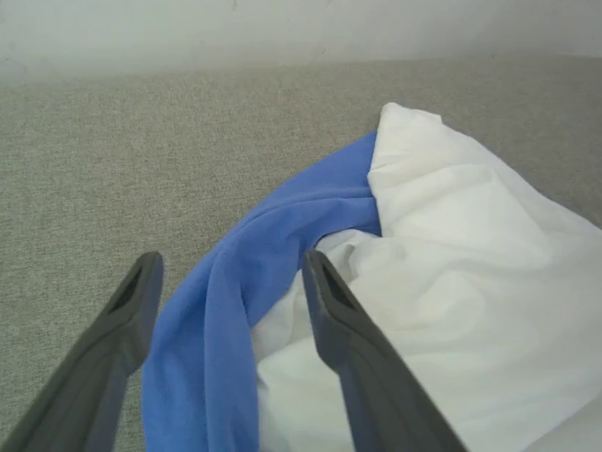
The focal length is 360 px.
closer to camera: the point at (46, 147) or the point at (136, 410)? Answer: the point at (136, 410)
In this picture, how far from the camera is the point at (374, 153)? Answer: 28.0 cm
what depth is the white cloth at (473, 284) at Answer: 21.9 cm
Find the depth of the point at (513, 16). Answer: 45.2 cm
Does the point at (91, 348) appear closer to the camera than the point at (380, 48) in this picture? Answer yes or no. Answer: yes
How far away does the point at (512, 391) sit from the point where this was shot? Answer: 19.8 cm
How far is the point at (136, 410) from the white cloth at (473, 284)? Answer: 18.9 cm
